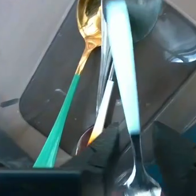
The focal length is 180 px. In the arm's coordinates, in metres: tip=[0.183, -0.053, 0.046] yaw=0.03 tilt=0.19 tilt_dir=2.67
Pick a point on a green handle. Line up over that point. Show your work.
Green handle: pixel (59, 124)
Where the gripper would land: (141, 100)
Error right in the picture: about -0.064 m
Error up in the picture: about -0.012 m
Picture right, in the arm's axes = (cos(yaw), sin(yaw)) = (cos(0.03), sin(0.03)) = (1.000, 0.030)
Picture up, in the arm's axes = (-sin(yaw), cos(yaw)) = (-0.030, 1.000)
Move = error right * picture right + error up * picture up = -0.064 * (1.000, 0.030) + (-0.012) * (-0.030, 1.000) = (-0.064, -0.014) m
Target = tip + move = (0.183, -0.053) + (-0.064, -0.014) = (0.119, -0.067) m
Length of the move = sqrt((-0.064)^2 + (-0.014)^2) = 0.066 m
Lined up before the move (within 0.02 m)? 0.066 >= 0.02, so no
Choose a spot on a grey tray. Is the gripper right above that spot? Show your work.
Grey tray: pixel (51, 91)
Where the gripper would land: (141, 100)
Error right in the picture: about -0.094 m
Error up in the picture: about 0.006 m
Picture right, in the arm's axes = (cos(yaw), sin(yaw)) = (cos(0.03), sin(0.03)) = (1.000, 0.030)
Picture up, in the arm's axes = (-sin(yaw), cos(yaw)) = (-0.030, 1.000)
Move = error right * picture right + error up * picture up = -0.094 * (1.000, 0.030) + 0.006 * (-0.030, 1.000) = (-0.094, 0.003) m
Target = tip + move = (0.183, -0.053) + (-0.094, 0.003) = (0.089, -0.050) m
Length of the move = sqrt((-0.094)^2 + 0.003^2) = 0.094 m
Lined up (within 0.02 m)? 0.094 >= 0.02, so no
